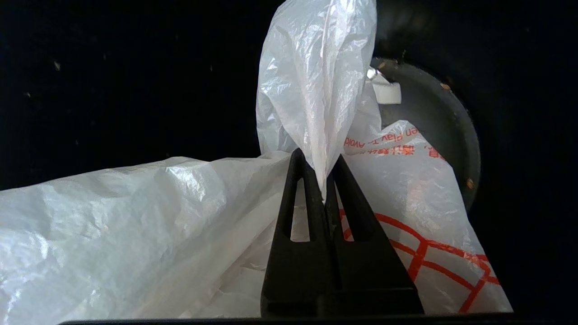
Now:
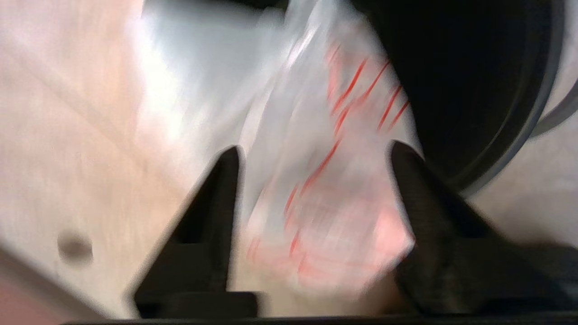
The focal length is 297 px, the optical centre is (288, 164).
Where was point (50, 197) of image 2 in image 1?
out of view
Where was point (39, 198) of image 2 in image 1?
out of view
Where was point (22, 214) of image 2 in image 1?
out of view
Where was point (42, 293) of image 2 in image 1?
out of view
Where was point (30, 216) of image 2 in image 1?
out of view
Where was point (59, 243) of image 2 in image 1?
out of view
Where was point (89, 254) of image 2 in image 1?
out of view
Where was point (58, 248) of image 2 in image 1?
out of view
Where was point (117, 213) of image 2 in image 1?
out of view
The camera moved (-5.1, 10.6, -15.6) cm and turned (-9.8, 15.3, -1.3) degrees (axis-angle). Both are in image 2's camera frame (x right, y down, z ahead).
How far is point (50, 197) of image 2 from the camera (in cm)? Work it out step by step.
In image 1: out of view, so can't triangulate
Depth by eye: about 52.5 cm
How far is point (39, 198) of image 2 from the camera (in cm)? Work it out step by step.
In image 1: out of view, so can't triangulate
Depth by eye: about 52.5 cm
